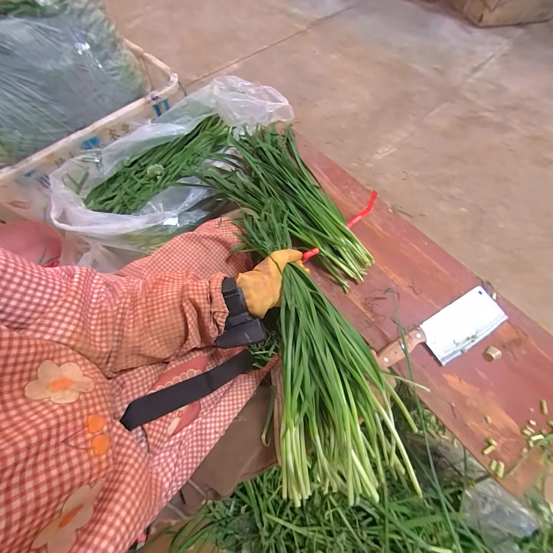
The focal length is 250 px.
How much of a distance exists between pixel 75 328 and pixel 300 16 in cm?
256.2

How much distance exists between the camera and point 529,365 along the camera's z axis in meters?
0.461

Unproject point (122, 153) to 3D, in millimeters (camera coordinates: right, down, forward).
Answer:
(-428, -341, 692)

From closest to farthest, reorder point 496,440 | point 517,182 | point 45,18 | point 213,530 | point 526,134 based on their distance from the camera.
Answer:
point 496,440 < point 213,530 < point 45,18 < point 517,182 < point 526,134

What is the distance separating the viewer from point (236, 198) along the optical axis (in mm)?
623

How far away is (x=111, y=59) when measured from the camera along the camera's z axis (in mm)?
811

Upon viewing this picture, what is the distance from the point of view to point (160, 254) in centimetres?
46.2

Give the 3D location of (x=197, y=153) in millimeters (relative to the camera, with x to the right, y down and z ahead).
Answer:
(-214, -335, 677)

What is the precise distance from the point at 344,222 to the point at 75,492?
53.9 cm

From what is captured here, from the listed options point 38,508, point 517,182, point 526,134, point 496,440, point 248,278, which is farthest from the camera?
point 526,134

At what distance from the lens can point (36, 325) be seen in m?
0.227

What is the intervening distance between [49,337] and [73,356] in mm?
27

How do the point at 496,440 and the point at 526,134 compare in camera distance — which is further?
the point at 526,134

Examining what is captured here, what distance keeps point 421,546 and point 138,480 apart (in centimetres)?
56.1

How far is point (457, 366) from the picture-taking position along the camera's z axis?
46.9cm

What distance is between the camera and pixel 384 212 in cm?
60.0

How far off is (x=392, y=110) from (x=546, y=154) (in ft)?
2.580

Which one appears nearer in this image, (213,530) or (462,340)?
(462,340)

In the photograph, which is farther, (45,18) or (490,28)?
(490,28)

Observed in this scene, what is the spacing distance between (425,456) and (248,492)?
1.386ft

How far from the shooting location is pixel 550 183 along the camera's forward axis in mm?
1146

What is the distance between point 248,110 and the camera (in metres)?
0.665

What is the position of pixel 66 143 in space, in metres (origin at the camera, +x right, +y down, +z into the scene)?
(-0.590, -0.374, 0.699)
